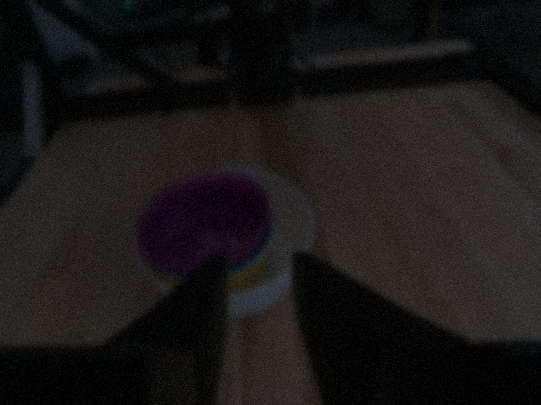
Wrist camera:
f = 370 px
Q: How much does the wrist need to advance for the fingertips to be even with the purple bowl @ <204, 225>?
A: Approximately 9 inches
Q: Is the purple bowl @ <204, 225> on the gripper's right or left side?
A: Left
